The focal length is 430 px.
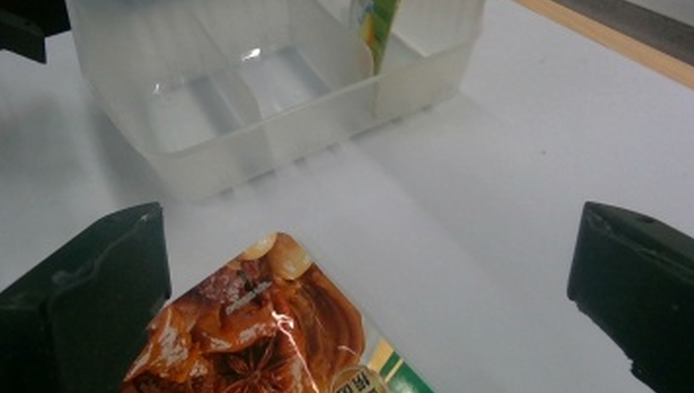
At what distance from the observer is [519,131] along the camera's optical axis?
0.286 meters

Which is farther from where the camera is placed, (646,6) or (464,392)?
(646,6)

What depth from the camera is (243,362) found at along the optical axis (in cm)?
18.4

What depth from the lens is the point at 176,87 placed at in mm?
324

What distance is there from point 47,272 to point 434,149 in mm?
243

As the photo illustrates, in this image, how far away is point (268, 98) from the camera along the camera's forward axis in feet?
1.035

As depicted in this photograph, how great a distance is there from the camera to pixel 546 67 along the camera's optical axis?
0.329 m

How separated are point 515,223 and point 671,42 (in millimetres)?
1612

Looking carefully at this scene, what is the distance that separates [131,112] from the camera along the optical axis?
264 millimetres

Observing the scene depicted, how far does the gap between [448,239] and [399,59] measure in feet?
0.560

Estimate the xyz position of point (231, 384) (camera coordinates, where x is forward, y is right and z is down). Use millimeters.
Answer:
(179, -49, 80)

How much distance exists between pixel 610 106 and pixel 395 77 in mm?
161

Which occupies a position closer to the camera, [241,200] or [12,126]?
[241,200]

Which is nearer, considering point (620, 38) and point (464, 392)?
point (464, 392)

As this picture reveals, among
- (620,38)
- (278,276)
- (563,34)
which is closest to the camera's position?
(278,276)

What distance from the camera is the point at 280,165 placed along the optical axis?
265 mm

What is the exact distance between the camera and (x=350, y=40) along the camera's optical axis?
25.5cm

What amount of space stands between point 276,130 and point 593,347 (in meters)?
0.188

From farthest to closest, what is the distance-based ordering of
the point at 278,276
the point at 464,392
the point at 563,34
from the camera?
the point at 563,34 > the point at 278,276 > the point at 464,392

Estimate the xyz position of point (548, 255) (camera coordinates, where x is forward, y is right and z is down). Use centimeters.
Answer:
(22.6, 10.6, 3.1)

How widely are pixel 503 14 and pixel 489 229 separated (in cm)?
23.7

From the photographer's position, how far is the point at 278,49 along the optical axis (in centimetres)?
35.0

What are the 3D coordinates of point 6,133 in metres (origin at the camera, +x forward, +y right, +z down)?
(0.300, -0.251, -0.046)
